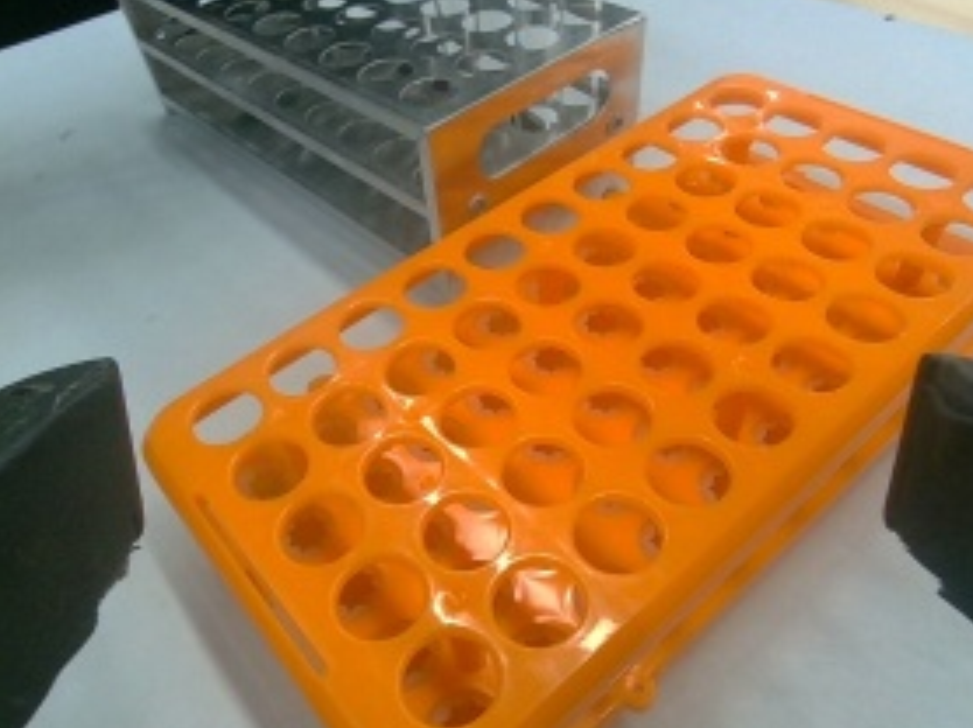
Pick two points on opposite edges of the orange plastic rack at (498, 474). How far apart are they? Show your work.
Physical size ≈ 12.7 cm
Edge pixels: (516, 198), (768, 560)
Size in pixels = √((768 − 516)² + (560 − 198)²) = 441 px
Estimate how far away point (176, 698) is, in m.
0.20
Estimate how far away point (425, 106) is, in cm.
23.8
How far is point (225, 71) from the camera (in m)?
0.33
